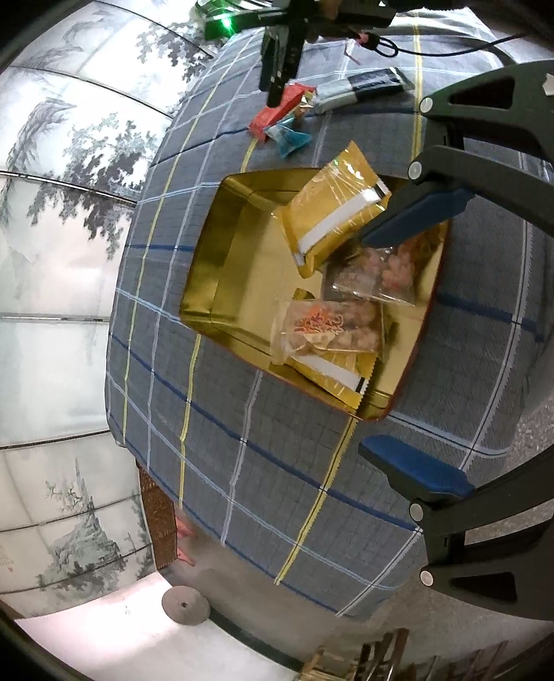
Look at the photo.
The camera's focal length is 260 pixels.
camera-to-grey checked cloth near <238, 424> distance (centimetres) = 29.4
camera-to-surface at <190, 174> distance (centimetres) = 36.2
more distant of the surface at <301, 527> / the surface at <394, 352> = surface at <301, 527>
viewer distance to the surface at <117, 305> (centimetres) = 49.5
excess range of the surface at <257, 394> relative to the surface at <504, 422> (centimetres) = 13.2
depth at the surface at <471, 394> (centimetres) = 16.5
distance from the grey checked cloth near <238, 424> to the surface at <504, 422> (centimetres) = 27.3
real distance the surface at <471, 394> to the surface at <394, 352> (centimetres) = 7.5
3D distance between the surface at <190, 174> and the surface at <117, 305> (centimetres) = 32.8
